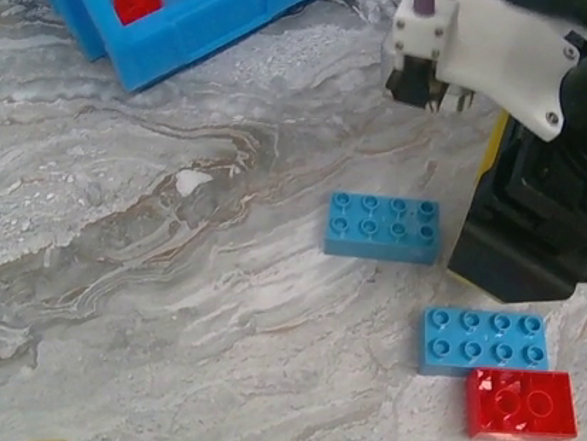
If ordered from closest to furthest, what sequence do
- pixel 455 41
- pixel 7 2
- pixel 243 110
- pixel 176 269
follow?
pixel 455 41
pixel 176 269
pixel 243 110
pixel 7 2

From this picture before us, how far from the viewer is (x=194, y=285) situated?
1.035 feet

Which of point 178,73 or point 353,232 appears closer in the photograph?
point 353,232

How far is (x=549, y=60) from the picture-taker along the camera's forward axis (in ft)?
0.702

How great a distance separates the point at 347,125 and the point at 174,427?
0.704 ft

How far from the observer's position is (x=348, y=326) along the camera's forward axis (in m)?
0.301

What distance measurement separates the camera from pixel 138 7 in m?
0.395

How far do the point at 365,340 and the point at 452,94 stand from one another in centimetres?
13.8

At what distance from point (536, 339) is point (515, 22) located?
0.156m

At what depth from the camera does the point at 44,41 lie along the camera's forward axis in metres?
0.416

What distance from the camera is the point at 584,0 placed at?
12.8 centimetres

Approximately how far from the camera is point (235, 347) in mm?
296

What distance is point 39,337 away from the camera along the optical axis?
30.1 cm

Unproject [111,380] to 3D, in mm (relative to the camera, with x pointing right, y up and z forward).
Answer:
(-92, -82, 288)

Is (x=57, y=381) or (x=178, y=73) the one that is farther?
(x=178, y=73)

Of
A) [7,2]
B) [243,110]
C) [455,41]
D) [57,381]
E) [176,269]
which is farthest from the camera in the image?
[7,2]

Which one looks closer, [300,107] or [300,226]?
[300,226]

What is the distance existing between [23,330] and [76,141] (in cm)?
12.7

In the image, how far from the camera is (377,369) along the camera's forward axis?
0.288 metres

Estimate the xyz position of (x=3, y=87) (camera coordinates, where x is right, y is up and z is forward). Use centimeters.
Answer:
(-19.1, 8.7, 39.4)

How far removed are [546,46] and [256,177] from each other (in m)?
0.189

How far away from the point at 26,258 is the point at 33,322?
0.132 feet

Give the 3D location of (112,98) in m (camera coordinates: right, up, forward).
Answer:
(-0.118, 0.080, 0.388)
